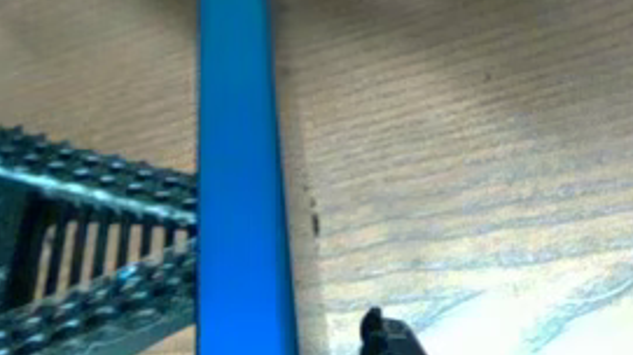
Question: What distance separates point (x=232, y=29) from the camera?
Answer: 3.3 in

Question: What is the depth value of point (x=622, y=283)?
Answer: 10.4 in

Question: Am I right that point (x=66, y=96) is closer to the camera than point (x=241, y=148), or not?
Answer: no

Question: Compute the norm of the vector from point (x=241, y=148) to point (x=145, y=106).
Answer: 10.1 in

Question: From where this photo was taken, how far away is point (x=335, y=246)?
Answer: 11.7 in

